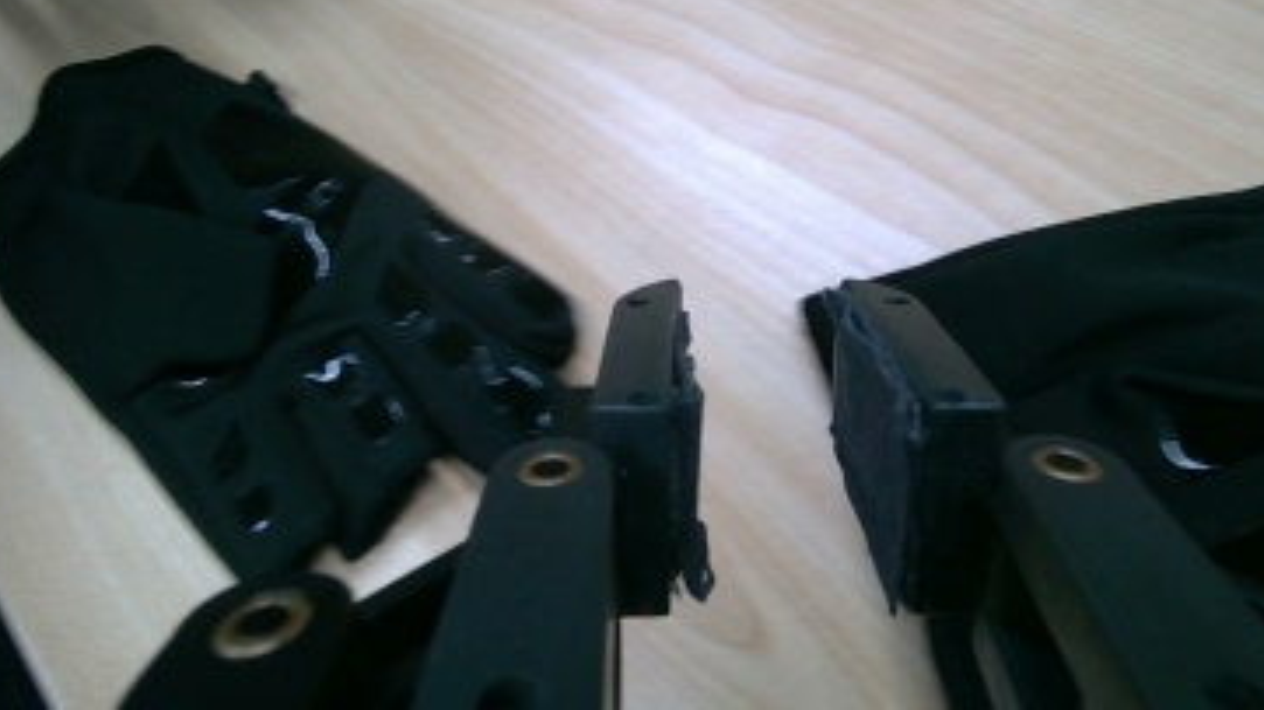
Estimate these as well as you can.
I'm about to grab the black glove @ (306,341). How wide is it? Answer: 0.094 m.
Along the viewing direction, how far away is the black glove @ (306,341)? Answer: 0.190 m.
